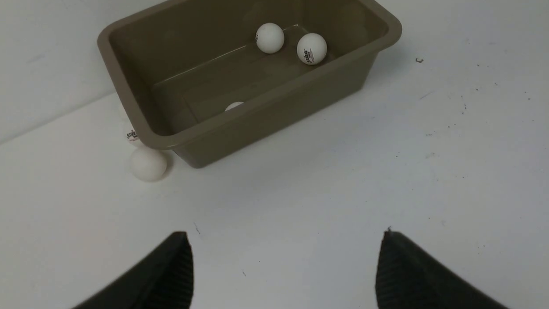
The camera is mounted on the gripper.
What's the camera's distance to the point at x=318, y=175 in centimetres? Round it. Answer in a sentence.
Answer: I'd estimate 45 cm.
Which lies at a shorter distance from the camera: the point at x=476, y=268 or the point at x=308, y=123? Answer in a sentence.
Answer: The point at x=476, y=268 is nearer the lens.
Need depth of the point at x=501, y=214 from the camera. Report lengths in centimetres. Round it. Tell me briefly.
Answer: Close to 41 cm.
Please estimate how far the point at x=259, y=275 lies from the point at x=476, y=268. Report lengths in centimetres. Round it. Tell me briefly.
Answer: Estimated: 20 cm.
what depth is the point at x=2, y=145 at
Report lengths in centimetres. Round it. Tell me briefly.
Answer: 52 cm, roughly.
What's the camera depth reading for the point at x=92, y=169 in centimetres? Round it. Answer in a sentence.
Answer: That's 48 cm.
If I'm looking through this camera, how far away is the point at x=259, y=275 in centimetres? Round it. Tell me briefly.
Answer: 38 cm, roughly.
